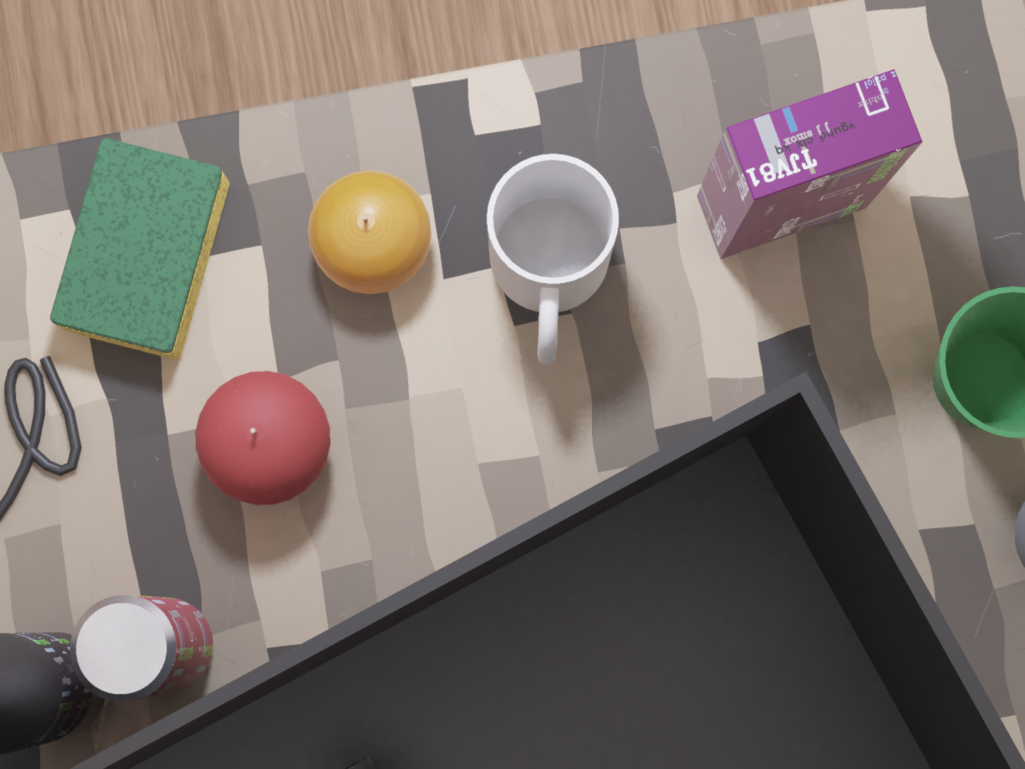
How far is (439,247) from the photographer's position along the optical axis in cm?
115.7

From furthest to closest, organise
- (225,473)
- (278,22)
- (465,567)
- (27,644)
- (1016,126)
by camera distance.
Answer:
(278,22)
(1016,126)
(225,473)
(27,644)
(465,567)

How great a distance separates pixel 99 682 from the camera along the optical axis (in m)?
0.995

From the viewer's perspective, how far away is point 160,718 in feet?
3.693

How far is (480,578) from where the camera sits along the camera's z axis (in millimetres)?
1130

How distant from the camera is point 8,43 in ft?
5.884

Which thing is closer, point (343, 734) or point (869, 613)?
point (869, 613)

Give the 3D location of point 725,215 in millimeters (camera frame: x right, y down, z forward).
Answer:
(116, -92, 1088)

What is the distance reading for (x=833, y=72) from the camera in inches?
46.04

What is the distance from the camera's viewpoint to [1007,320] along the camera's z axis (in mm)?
1121

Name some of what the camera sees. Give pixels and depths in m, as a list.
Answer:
- mug [551,237]: 1.154 m

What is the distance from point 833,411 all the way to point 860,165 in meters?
0.191

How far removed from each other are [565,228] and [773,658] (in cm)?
27.1

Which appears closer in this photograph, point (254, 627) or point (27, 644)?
point (27, 644)

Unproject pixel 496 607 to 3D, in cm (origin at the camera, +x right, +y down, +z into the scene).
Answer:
(-0.9, 12.5, 113.0)

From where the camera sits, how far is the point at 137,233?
1.123 m

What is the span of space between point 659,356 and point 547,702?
20.7 centimetres

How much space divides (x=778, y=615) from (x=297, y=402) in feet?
0.969
